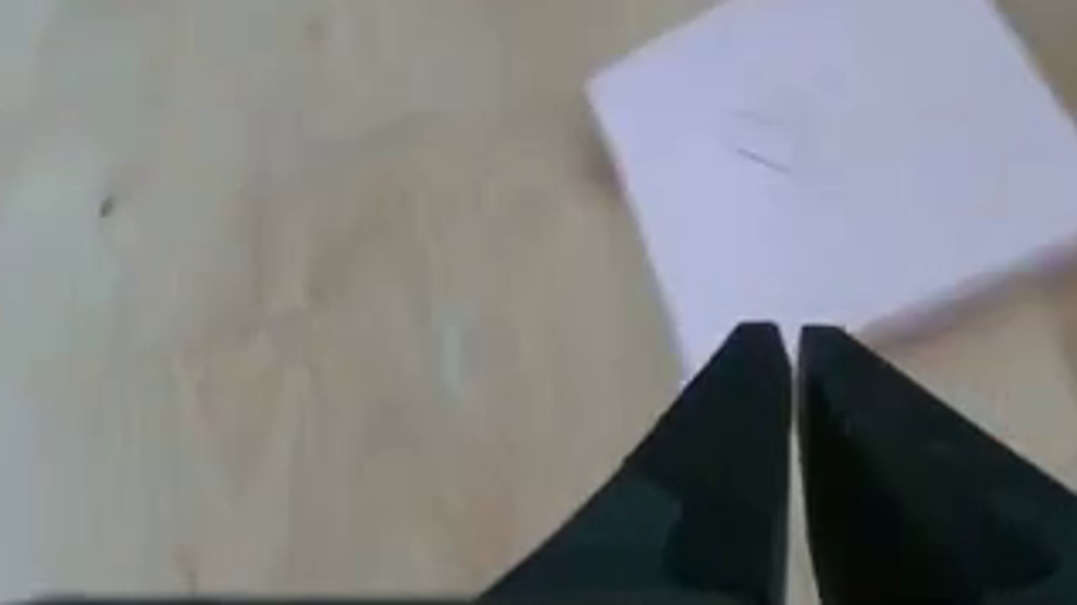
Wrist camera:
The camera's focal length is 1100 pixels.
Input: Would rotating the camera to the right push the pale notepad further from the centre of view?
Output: no
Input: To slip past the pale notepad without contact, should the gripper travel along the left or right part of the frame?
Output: left
